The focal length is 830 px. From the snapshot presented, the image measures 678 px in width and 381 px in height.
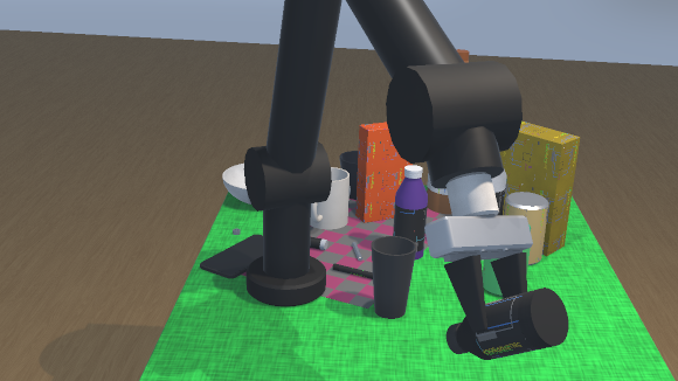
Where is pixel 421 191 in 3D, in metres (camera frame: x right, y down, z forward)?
(0.137, 0.001, 1.381)

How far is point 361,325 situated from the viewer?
3.981 feet

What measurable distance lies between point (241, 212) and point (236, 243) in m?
0.158

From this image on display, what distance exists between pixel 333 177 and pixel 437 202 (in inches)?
8.32

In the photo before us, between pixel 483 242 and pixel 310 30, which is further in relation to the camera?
pixel 310 30

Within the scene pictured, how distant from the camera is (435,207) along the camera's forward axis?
5.291 ft

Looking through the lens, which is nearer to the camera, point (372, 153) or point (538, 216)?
point (538, 216)

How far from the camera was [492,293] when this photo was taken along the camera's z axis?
130.8 cm

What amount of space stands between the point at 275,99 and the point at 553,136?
52.4 centimetres

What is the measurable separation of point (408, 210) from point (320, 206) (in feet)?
0.642

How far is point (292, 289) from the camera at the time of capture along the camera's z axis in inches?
49.02

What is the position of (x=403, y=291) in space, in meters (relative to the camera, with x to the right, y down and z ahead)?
(0.095, 0.148, 1.217)

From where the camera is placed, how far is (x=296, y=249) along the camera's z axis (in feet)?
4.106

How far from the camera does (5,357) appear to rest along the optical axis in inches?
86.64

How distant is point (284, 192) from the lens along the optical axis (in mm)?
1198

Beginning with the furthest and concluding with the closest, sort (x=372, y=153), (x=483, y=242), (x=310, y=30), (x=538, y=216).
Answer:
(x=372, y=153), (x=538, y=216), (x=310, y=30), (x=483, y=242)

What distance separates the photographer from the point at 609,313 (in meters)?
1.261
